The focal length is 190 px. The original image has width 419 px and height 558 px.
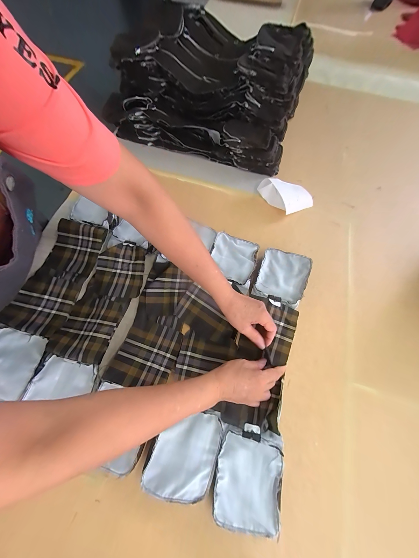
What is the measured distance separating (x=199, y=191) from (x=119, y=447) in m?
0.57

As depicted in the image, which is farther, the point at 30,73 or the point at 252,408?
the point at 252,408

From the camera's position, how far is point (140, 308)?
0.44 m

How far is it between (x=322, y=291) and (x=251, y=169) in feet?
1.35

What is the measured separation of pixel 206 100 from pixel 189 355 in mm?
715

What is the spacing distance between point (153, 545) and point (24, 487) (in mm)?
283

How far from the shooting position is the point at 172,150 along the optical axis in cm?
61.0

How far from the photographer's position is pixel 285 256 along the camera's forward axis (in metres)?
0.48

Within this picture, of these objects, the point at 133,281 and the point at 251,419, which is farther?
the point at 133,281

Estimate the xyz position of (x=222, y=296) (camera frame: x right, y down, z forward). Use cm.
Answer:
(2.3, 3.1, 34.9)

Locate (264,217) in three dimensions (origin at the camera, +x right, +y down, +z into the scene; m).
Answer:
(0.157, -0.176, 0.554)

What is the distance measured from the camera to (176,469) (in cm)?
33.3

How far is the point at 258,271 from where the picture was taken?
0.46 metres

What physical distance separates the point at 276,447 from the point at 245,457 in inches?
2.26

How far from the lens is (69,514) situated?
322mm

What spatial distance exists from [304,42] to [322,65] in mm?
213

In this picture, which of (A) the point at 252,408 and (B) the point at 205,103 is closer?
(A) the point at 252,408

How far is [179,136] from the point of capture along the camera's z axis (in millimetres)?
599

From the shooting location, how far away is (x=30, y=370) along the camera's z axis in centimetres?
37.5

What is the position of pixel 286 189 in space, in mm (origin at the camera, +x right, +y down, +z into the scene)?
(216, -251, 542)

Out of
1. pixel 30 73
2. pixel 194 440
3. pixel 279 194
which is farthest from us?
pixel 279 194

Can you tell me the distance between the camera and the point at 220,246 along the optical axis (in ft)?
1.61

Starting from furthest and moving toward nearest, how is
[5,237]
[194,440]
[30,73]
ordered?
[194,440] → [5,237] → [30,73]
